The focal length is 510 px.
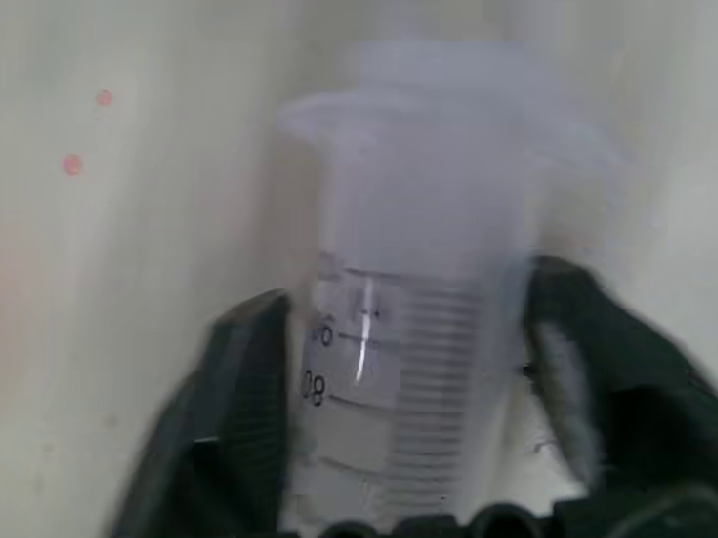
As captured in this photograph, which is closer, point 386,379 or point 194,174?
point 386,379

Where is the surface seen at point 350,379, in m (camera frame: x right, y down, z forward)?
(-0.001, 0.018, 0.085)

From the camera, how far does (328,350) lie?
87 mm

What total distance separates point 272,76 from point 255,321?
0.052m

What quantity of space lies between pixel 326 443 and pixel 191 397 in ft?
0.091

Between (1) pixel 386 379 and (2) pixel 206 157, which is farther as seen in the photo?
(2) pixel 206 157

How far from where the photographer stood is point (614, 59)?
9.5 centimetres

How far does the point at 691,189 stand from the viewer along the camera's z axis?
9.3 cm

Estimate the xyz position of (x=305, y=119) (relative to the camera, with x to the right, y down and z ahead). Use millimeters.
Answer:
(-11, -30, 103)

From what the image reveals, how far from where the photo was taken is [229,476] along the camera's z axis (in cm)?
6.7

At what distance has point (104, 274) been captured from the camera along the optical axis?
113mm

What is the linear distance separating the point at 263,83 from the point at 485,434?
0.265ft

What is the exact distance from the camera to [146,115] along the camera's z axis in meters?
0.111

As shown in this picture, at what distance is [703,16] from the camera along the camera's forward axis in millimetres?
95

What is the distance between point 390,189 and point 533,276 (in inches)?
1.16

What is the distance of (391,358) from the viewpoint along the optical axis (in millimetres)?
83

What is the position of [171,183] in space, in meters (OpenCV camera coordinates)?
(-0.041, -0.019, 0.111)

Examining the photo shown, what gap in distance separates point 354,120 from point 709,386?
6.9 centimetres

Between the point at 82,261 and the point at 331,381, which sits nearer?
the point at 331,381

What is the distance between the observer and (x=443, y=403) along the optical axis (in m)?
0.084

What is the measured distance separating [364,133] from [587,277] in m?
0.045
